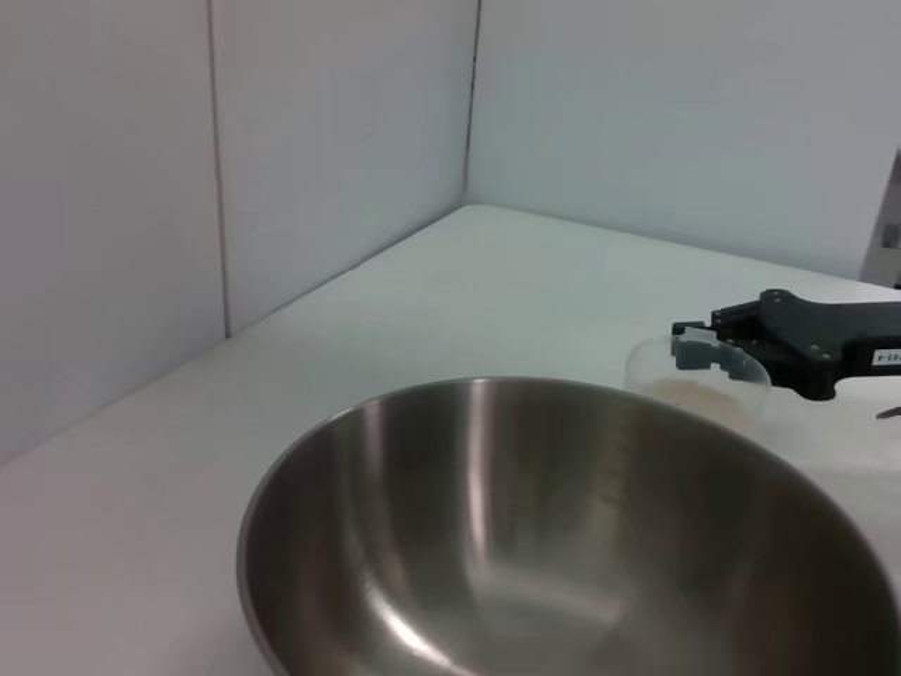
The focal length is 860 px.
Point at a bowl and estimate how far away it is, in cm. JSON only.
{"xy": [486, 527], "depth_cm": 40.3}
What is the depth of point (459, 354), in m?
0.61
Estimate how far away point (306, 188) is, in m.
0.64
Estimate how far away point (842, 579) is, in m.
0.32
